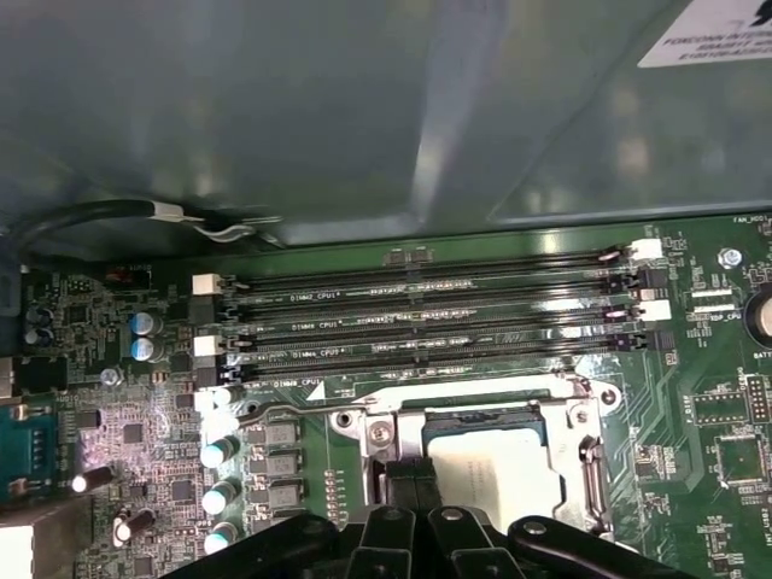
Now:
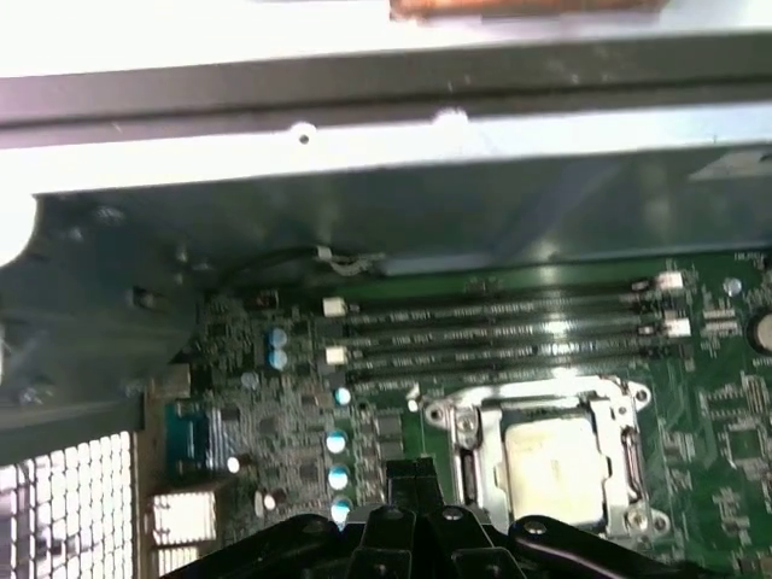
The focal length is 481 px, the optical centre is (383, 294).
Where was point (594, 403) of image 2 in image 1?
[545, 407]
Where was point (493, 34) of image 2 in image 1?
out of view
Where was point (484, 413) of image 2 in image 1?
[403, 419]
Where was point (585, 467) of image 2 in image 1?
[531, 489]
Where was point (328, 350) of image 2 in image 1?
[197, 338]
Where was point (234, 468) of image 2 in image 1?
[80, 488]
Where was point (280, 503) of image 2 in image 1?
[146, 530]
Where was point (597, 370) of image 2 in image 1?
[552, 365]
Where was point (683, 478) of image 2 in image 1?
[659, 502]
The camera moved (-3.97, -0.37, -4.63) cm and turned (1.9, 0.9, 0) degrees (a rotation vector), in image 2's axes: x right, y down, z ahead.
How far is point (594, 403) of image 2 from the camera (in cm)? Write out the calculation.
Same point in image 1: (545, 407)
Lens distortion: small
Without the rotation = (545, 407) rotated by (-1.9, -0.9, 0) degrees = (538, 423)
Shift in x = 538 - 594 = -56 px
Pixels from centre = 538 - 383 = 155 px
Depth = (focal length · move right - pixels from centre · move ahead) / shift = (481 · (-3.97) - 155 · (-4.63)) / (-56) = (-1909.57 - (-717.65)) / (-56) = -1191.92 / (-56) = 21.3 cm
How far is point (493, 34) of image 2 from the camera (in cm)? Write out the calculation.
Same point in image 1: out of view, so can't triangulate
Depth ≈ 26.3 cm
